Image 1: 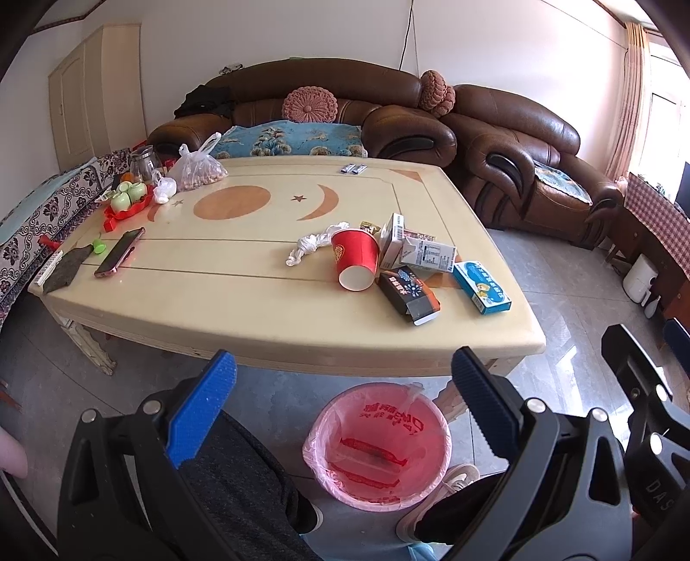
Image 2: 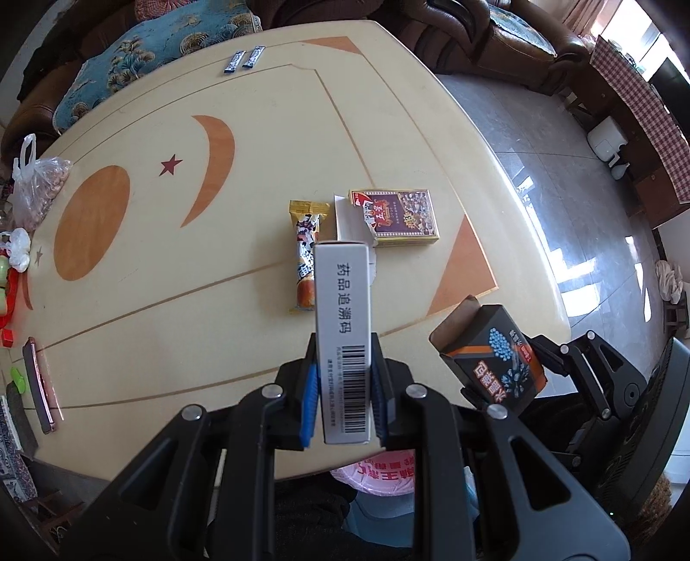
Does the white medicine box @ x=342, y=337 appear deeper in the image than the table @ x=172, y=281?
No.
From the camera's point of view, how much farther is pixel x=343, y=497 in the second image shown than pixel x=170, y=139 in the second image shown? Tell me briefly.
Depth difference is 11.8 cm.
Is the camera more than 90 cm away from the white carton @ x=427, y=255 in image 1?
No.
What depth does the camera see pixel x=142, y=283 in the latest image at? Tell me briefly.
Roughly 24.5 cm.
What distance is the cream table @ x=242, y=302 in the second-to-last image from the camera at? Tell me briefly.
37.8 cm from the camera.
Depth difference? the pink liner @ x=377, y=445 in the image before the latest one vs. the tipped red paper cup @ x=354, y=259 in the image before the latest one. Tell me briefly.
About 22.4 cm.
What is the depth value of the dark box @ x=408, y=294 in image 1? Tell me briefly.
That's 36.5 cm.
